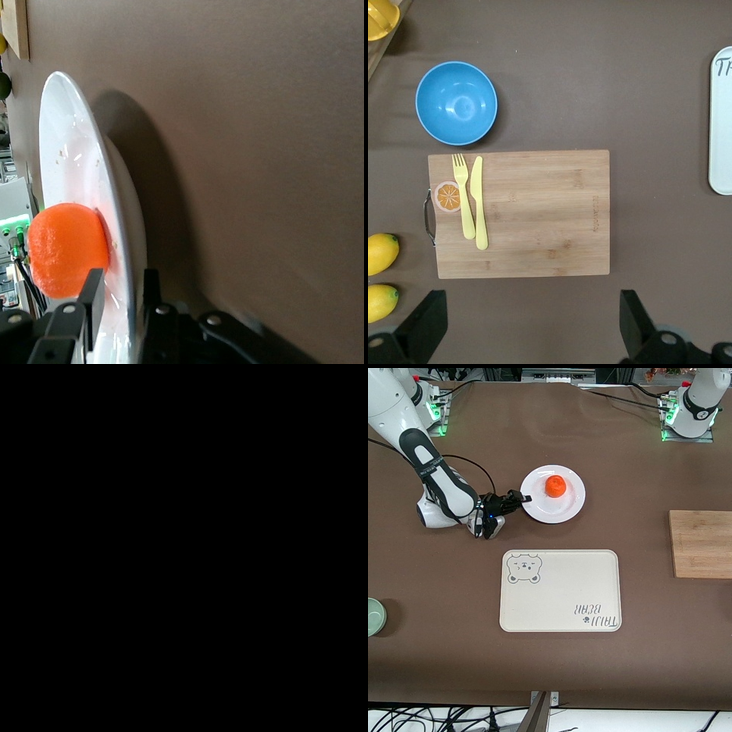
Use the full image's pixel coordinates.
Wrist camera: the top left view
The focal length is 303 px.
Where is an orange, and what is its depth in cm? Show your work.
Position in the image: (68, 250)
Endpoints: (29, 256), (110, 243)
Size in pixels = √((110 − 29)² + (256 − 243)²) = 82 px
Physical size ≈ 6.0 cm
Depth = focal length × physical size / size in pixels = 303 × 6.0 / 82 = 22.2 cm
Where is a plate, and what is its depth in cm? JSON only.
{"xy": [68, 145], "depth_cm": 26.9}
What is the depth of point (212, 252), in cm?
13.2
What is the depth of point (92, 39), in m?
0.23
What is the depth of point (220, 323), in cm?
10.6
